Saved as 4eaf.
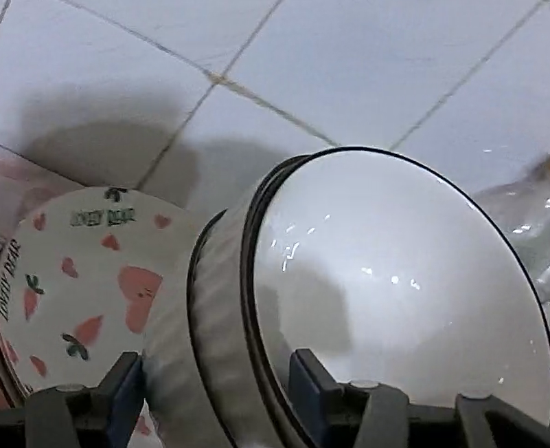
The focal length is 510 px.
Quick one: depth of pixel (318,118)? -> 38.0 centimeters
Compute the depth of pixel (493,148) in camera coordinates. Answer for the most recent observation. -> 41.9 centimeters
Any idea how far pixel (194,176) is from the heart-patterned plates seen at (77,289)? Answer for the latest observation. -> 14.8 centimeters
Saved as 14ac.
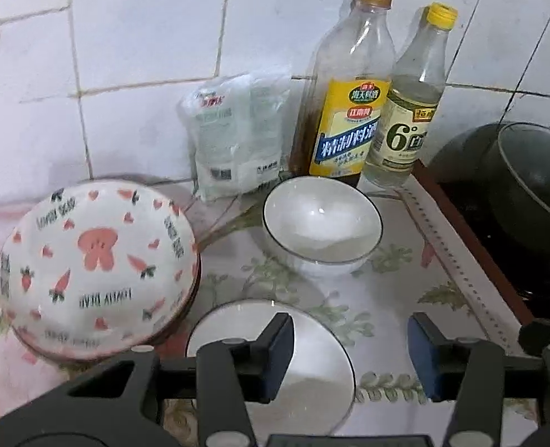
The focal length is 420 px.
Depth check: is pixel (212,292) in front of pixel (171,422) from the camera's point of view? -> Nope
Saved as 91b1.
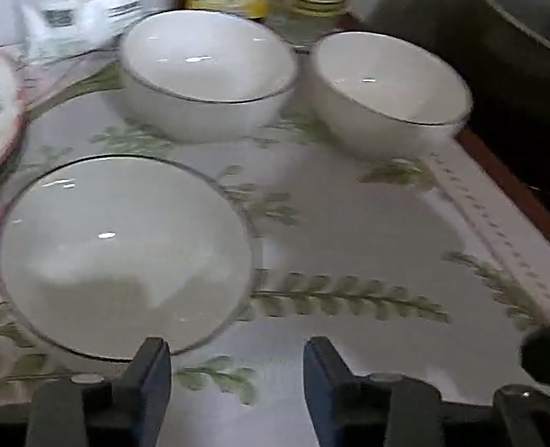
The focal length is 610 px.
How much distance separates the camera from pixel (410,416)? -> 9.0 centimeters
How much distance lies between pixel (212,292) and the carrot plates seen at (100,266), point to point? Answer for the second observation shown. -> 11.4 centimeters
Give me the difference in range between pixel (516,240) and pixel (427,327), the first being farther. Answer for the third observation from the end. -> 22.7 centimeters
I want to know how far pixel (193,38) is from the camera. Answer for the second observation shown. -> 38.2 centimeters
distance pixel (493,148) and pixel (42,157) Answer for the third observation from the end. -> 37.5 centimeters
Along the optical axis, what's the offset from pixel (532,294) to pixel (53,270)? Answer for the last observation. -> -9.6 centimeters
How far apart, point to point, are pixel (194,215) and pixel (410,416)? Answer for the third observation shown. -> 23.2 centimeters
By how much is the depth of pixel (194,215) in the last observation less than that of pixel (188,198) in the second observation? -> 17.4 centimeters
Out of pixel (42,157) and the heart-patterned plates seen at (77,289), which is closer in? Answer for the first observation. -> The heart-patterned plates seen at (77,289)
